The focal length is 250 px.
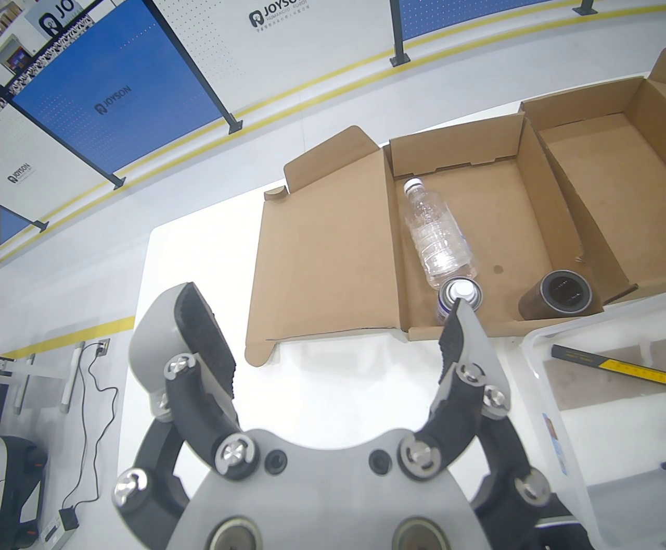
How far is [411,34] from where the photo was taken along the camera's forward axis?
174.8 centimetres

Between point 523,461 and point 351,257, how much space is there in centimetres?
32.5

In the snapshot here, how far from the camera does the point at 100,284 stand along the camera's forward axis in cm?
193.8

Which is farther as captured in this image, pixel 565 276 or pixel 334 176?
pixel 334 176

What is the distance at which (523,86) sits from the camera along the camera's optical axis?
4.629ft

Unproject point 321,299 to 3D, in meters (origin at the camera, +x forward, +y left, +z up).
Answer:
(0.383, 0.010, -0.022)

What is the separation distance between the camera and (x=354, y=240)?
1.261 feet

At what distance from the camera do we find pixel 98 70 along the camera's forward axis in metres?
1.681

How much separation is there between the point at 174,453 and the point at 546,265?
17.55 inches

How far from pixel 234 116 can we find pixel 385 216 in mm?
2496

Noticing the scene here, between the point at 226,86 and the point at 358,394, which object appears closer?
the point at 358,394

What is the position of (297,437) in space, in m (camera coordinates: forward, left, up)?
(0.357, 0.044, -0.221)

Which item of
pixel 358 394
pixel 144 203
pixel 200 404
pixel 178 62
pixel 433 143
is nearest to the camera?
pixel 200 404

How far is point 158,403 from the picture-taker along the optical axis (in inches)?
3.20

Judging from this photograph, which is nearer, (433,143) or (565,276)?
(565,276)

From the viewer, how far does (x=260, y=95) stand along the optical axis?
6.755 feet

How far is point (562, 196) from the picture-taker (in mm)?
296

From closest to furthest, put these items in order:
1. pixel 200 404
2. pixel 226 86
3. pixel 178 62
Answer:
pixel 200 404 → pixel 178 62 → pixel 226 86

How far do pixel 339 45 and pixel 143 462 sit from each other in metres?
2.559

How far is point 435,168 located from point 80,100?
115.63 inches

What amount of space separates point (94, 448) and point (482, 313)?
6.606ft

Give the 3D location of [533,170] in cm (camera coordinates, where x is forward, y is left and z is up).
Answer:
(35.0, -30.3, 16.9)

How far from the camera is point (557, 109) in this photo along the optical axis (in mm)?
370
